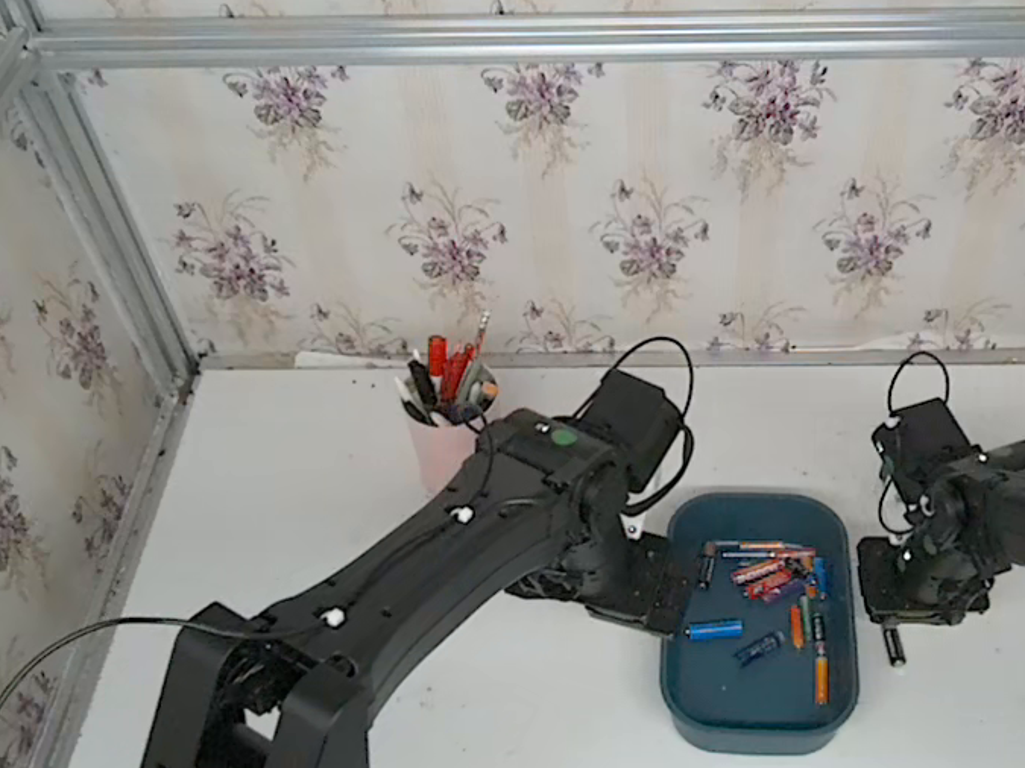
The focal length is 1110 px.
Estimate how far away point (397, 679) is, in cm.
54.0
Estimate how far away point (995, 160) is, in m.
1.102
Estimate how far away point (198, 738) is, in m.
0.495
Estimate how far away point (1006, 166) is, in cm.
110.5
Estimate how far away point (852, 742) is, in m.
0.937
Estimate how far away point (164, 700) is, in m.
0.503
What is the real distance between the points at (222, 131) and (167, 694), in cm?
71.6
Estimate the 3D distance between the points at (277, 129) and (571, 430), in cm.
58.1
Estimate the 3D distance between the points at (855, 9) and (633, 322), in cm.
40.7
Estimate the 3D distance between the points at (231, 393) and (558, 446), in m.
0.713
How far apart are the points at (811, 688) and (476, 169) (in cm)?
59.0
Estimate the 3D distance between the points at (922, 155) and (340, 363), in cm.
66.8
